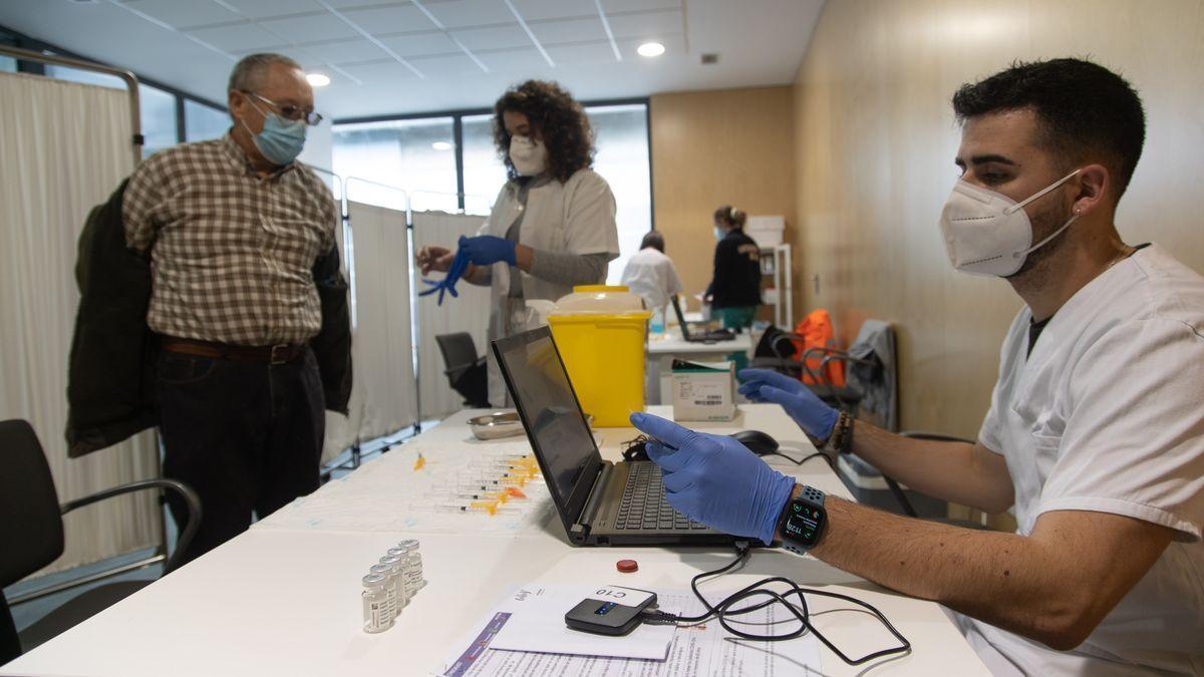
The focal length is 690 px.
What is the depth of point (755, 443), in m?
1.317
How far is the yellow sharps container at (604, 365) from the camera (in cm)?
161.9
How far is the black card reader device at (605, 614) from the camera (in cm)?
70.0
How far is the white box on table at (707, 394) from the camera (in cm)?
163.5
